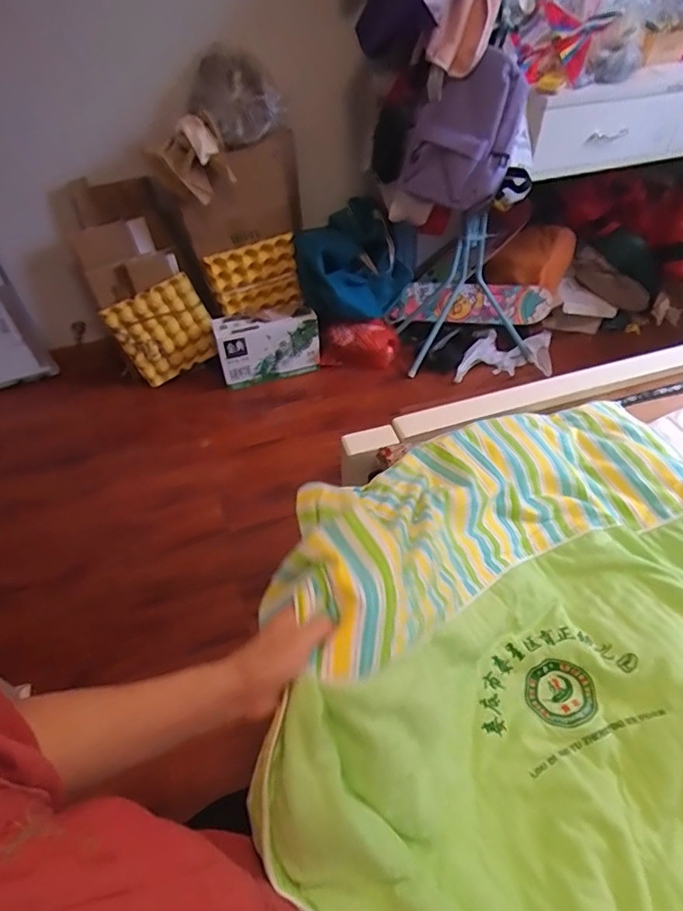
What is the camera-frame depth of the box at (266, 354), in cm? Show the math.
Edge pixels: (217, 350), (320, 350)
True size parallel to the image plane ≈ 33.6 cm
Size in the image = 320 − 217 = 103 px
Focal length ≈ 520 px
Distance = focal length × true size / size in the image = 520 × 33.6 / 103 = 169.6 cm
